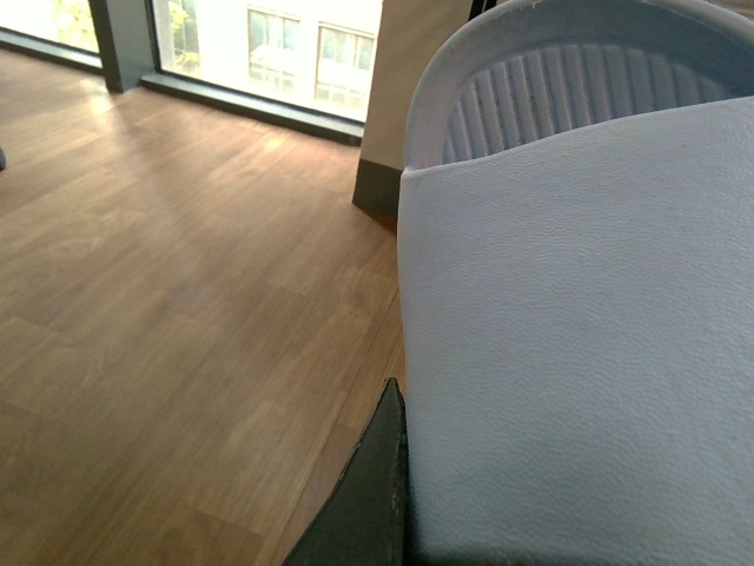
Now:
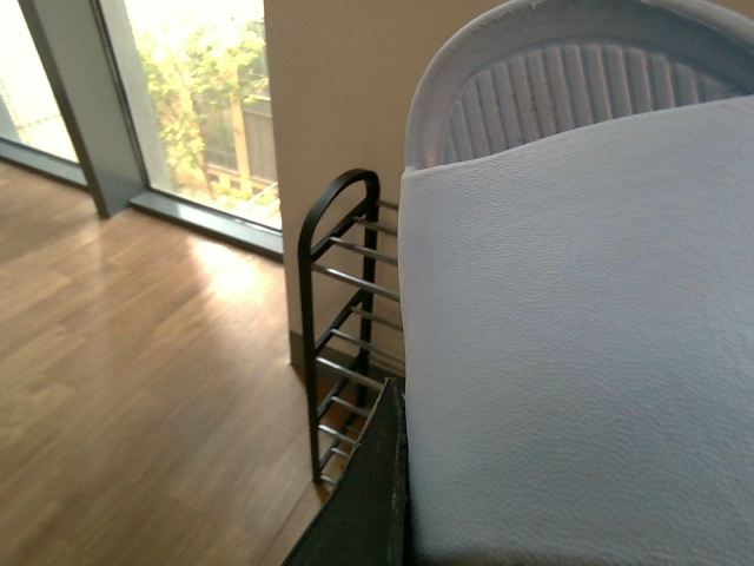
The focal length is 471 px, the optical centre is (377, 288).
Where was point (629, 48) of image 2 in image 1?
moved
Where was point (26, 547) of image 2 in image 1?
out of view
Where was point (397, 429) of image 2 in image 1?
on the gripper
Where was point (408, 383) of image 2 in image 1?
on the gripper
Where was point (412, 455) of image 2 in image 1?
on the gripper
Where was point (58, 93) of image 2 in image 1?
out of view
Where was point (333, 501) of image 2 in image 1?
on the gripper
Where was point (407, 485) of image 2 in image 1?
on the gripper
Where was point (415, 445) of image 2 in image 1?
on the gripper
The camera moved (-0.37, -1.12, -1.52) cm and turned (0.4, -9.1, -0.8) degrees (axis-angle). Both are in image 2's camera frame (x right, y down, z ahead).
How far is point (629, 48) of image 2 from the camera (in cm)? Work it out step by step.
Same point in image 1: it moved, so can't triangulate
Depth by eye ≈ 8.9 cm
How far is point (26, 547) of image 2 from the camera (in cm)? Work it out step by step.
Same point in image 1: out of view, so can't triangulate
Depth by eye ≈ 76.3 cm
